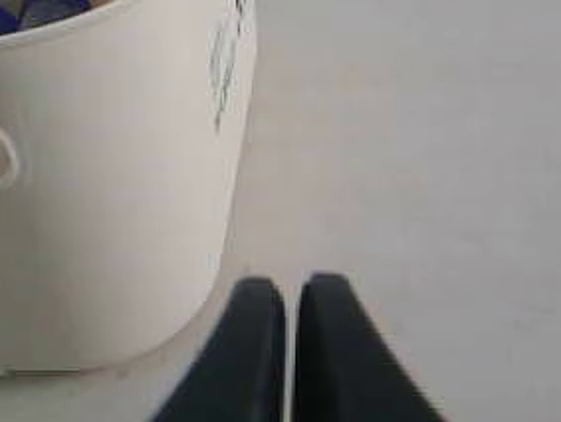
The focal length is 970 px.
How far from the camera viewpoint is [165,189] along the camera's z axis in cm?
30.5

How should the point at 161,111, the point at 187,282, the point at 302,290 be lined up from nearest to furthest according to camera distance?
the point at 302,290 < the point at 161,111 < the point at 187,282

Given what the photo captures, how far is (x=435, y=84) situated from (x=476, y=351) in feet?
0.511

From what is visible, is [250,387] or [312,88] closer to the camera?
[250,387]

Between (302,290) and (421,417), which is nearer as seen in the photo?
(421,417)

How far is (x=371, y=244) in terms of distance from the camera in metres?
0.375

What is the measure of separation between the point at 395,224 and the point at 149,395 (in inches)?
4.47

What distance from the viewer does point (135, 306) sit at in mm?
326

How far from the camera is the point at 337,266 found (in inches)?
14.51

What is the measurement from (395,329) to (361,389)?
0.838 feet

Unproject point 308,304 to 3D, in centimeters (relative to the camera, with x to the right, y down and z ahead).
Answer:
(0.3, 1.0, 11.3)

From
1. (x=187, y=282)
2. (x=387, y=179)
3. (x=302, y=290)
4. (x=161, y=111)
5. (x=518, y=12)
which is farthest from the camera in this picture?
(x=518, y=12)

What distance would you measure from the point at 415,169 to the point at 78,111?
17.9 cm

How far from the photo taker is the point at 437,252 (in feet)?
1.211

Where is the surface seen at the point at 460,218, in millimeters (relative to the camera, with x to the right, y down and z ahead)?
(70, 3, 381)

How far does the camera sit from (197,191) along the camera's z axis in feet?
1.074

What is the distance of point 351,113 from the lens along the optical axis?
0.436 metres

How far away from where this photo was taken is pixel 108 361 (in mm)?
340

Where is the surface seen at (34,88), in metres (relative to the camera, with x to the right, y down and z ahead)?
(-0.064, -0.032, 0.252)

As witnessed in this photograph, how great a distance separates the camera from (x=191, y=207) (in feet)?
1.066

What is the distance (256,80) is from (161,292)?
0.161 meters

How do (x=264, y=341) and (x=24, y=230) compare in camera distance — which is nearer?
(x=264, y=341)

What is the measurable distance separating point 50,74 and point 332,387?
0.591ft
